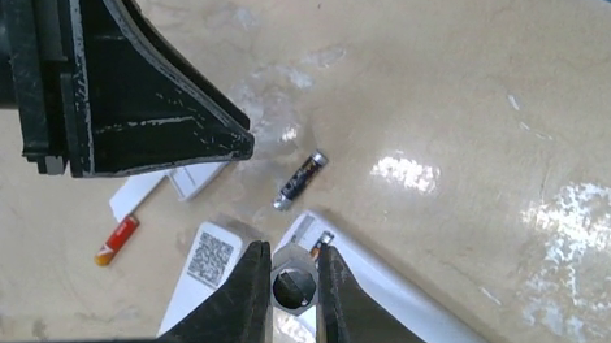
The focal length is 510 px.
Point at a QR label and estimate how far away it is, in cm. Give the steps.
Pixel: (208, 263)
Edge pixels: (201, 281), (218, 239)
Size in pixels = sqrt((218 - 201)^2 + (281 - 239)^2) = 45 px
True size ≈ 2.8 cm
Depth = focal length * true size / size in pixels = 510 * 2.8 / 45 = 31.7 cm
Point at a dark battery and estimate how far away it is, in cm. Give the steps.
Pixel: (293, 189)
Edge pixels: (276, 208), (322, 154)
Size in pixels = sqrt((322 - 276)^2 + (208 - 154)^2) = 71 px
True size ≈ 4.5 cm
Depth = focal length * true size / size in pixels = 510 * 4.5 / 71 = 32.3 cm
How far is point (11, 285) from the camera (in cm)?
42.6
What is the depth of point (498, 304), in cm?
24.9
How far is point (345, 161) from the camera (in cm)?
30.1
